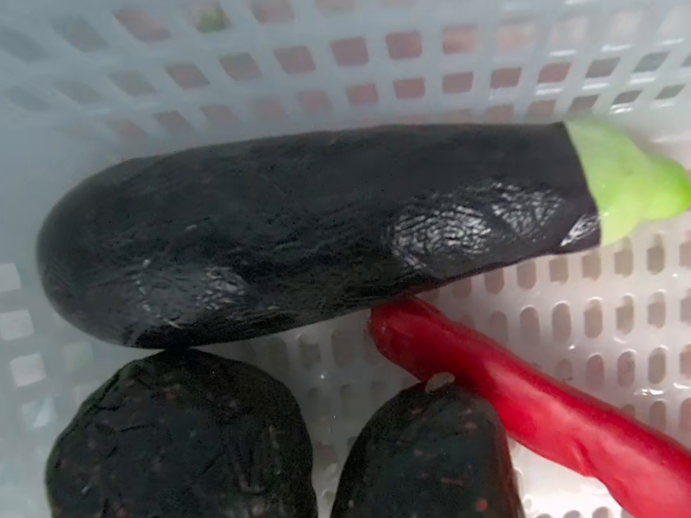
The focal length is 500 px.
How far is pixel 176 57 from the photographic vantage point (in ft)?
0.35

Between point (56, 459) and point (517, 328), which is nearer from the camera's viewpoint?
point (56, 459)

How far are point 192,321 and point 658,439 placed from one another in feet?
0.42

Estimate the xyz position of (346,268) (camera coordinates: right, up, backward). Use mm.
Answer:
(1, -3, -117)

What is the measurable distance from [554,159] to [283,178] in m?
0.06

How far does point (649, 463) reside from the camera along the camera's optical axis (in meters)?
0.12

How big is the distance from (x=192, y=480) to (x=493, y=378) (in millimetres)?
77

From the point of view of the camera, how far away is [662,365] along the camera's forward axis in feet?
0.45

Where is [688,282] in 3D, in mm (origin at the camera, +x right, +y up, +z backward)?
(103, -6, -135)

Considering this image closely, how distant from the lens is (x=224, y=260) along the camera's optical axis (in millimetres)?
117

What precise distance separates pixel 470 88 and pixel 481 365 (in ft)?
0.21

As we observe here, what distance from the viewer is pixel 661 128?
13.3 cm

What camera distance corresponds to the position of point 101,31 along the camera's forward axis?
0.10 meters

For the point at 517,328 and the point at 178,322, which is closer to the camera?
the point at 178,322

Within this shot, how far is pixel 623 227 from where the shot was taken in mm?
118

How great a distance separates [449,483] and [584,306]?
0.226 ft

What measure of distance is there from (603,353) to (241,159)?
112 millimetres

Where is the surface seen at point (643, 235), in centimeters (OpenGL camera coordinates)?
(8.7, 0.7, -13.7)

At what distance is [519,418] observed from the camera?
0.13 meters

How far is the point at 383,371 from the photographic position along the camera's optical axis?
153 millimetres

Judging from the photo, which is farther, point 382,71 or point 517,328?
point 517,328
